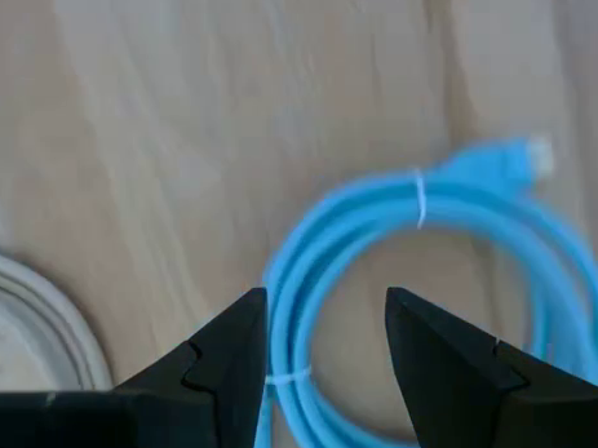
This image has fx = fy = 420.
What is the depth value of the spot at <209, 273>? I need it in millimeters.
Roughly 175 millimeters.
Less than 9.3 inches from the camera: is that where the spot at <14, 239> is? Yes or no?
Yes.
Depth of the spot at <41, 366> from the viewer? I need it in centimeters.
The camera is 17.5 centimeters from the spot at <41, 366>.
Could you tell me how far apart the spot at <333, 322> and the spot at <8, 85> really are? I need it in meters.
Roughly 0.166 meters in a straight line.
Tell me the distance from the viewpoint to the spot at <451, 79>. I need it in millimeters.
That's 170 millimeters.
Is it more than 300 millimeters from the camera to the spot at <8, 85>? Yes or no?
No.
